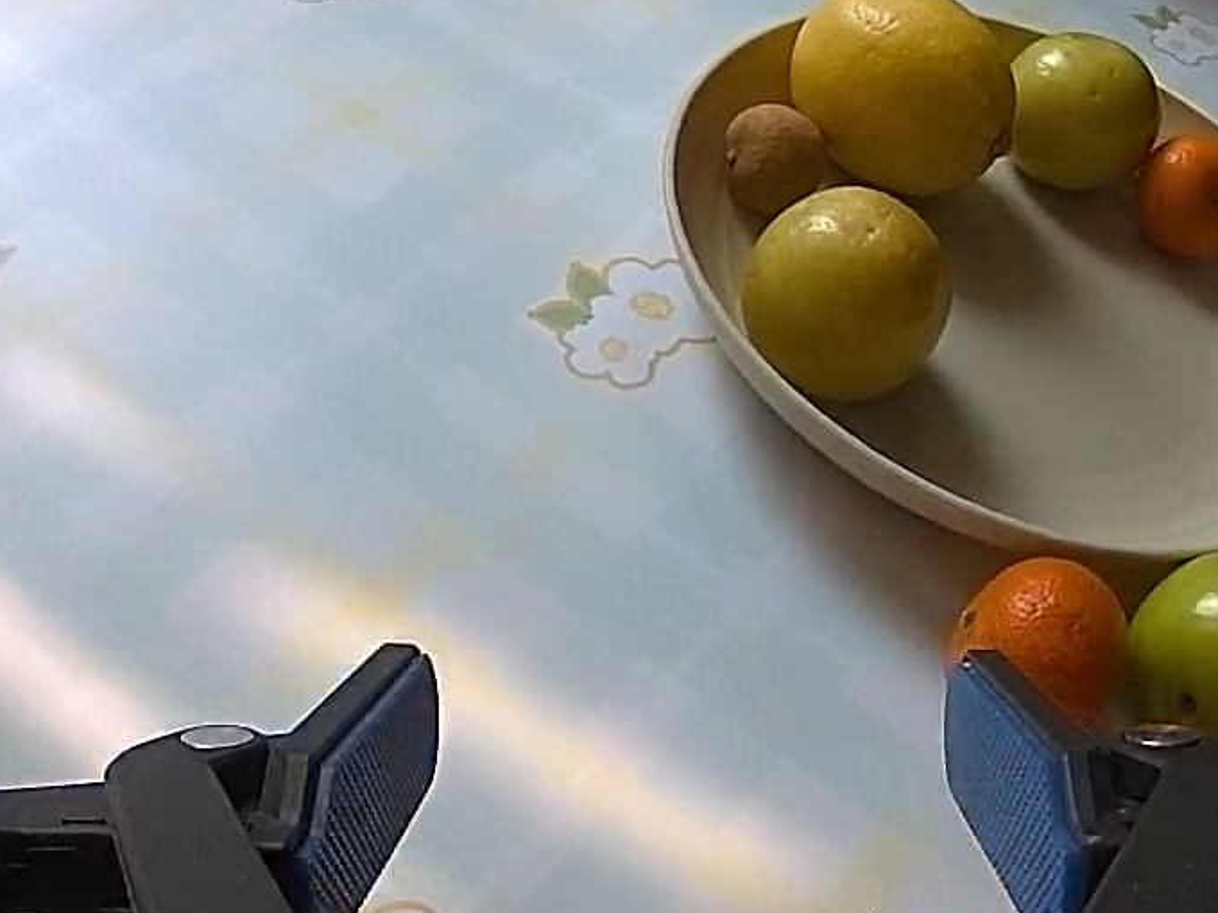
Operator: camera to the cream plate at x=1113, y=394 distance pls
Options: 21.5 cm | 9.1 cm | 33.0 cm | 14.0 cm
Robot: 33.0 cm
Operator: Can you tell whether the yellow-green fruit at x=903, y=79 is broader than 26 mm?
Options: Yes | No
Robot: Yes
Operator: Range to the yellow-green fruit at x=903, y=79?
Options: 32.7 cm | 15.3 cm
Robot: 32.7 cm
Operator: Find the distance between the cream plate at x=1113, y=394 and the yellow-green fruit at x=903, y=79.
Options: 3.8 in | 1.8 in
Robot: 3.8 in
